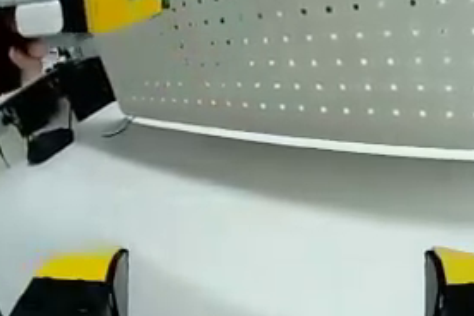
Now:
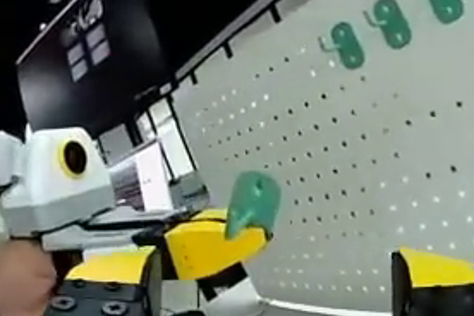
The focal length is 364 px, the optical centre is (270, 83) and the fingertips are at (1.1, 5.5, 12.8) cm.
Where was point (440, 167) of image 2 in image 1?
out of view
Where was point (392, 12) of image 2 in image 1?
out of view
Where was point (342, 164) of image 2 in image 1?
out of view
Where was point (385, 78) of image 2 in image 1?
out of view
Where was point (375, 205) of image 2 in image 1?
[226, 16]
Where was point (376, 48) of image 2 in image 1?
out of view
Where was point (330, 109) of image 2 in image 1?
out of view
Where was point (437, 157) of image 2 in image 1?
out of view
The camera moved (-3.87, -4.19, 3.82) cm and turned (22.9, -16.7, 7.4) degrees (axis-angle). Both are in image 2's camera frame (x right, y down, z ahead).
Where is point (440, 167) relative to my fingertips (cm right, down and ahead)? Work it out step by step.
Match in image 1: out of view, so can't triangulate
Estimated depth ≈ 28.9 cm
Right of the camera ≈ 14.9 cm
Down from the camera ≈ 7.4 cm
From the fingertips = (right, down, depth) − fingertips = (14.9, 7.4, 28.9) − (1.1, 5.5, 12.8) = (13.8, 1.9, 16.1) cm
Between the fingers? no
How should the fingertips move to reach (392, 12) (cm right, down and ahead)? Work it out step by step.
Match in image 1: out of view, so can't triangulate
Estimated depth ≈ 29.3 cm
Right of the camera ≈ 10.4 cm
Down from the camera ≈ -6.0 cm
From the fingertips = (right, down, depth) − fingertips = (10.4, -6.0, 29.3) − (1.1, 5.5, 12.8) = (9.3, -11.5, 16.5) cm
Between the fingers? no
